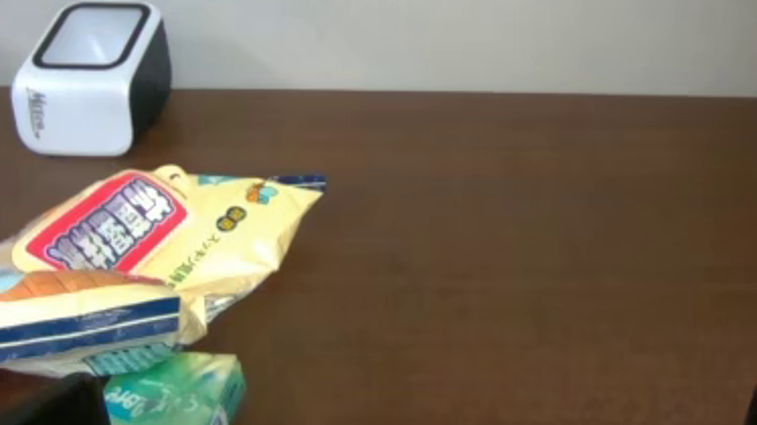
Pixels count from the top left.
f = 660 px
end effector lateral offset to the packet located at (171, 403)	105 millimeters left.
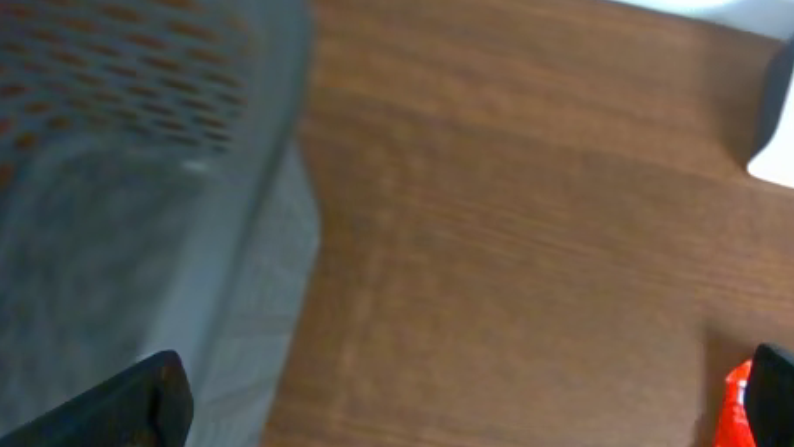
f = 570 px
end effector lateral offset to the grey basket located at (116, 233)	264 millimeters left.
